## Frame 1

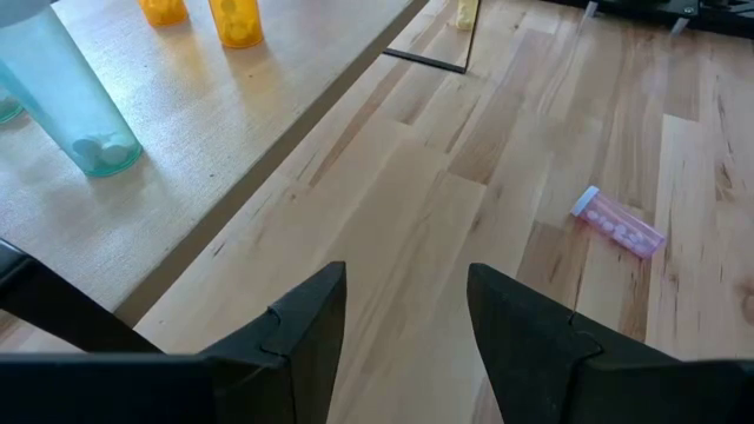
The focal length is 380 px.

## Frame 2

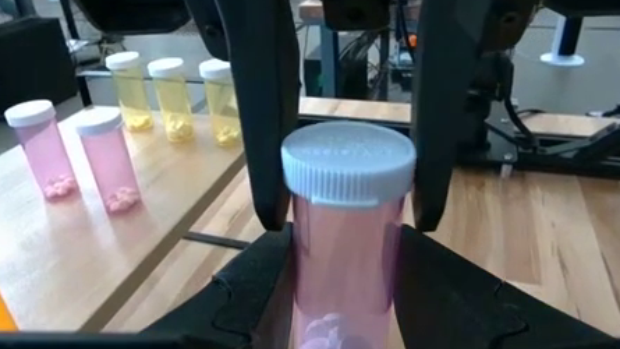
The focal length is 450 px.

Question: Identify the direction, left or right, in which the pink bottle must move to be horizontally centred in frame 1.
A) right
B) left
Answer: B)

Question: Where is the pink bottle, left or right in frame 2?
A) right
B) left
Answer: B)

